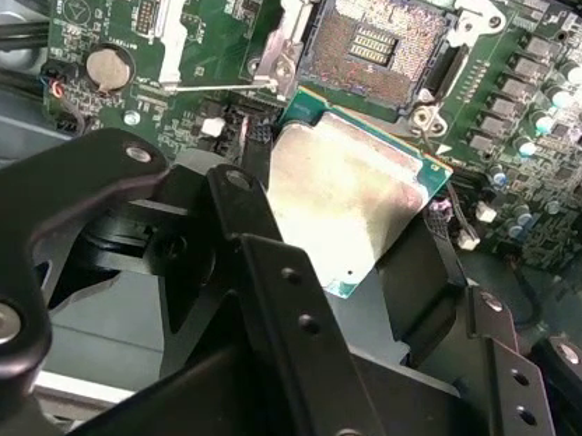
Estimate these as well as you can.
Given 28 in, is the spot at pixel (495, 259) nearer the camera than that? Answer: yes
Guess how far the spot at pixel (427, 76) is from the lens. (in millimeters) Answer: 258 mm
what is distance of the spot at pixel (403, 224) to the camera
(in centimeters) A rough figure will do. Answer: 15 cm
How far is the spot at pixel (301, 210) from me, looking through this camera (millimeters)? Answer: 149 mm
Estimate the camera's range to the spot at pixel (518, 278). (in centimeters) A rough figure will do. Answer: 31 cm
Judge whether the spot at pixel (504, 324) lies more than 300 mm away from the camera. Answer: no
